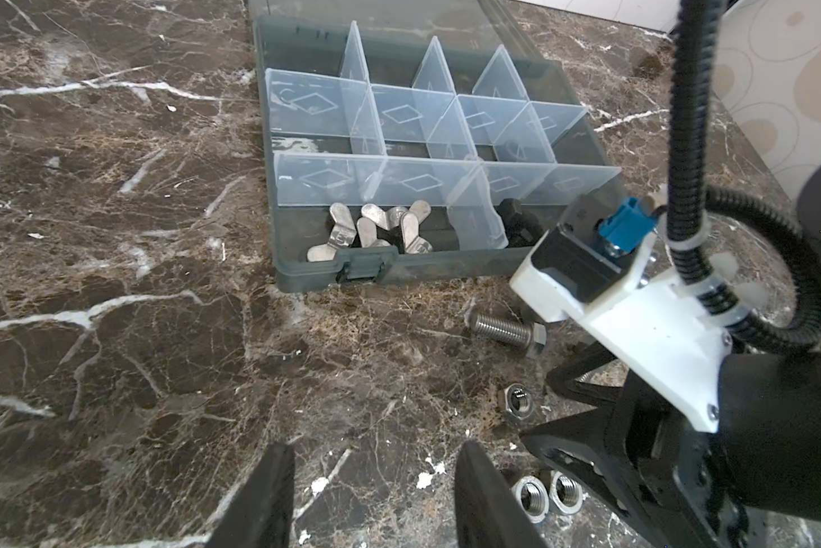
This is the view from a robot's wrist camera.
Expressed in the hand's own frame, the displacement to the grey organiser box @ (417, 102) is 35 mm right, 50 mm up and 252 mm forward.
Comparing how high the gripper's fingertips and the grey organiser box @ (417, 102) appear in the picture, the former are lower.
